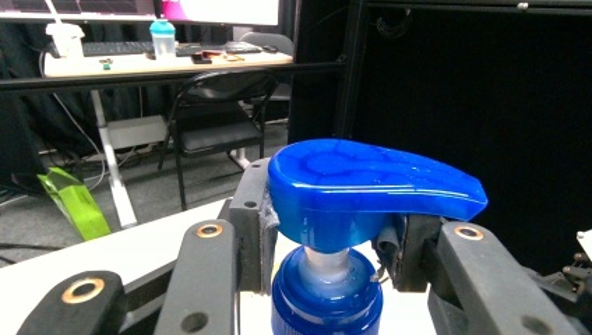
Q: At what distance from the camera does the spot at pixel (46,16) appear?
A: 1139 mm
Q: Quick one: depth of the blue collar at (328,296)?
A: 91 mm
Q: Work out how far the spot at pixel (298,124) is from the camera's viewpoint.
A: 1440 mm
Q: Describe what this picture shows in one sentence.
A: A dark gripper holds the glossy blue pump top of a bottle above a white surface, with a desk, a folding chair and a green bag in the background.
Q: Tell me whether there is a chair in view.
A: Yes, there is a dark folding chair in the background.
Q: How far is the spot at pixel (289,45) from the blue collar at (328,296)?
A: 2126 mm
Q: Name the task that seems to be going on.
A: Gripping a bottle's pump top.
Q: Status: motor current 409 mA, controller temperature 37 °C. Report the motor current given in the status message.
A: 409 mA.
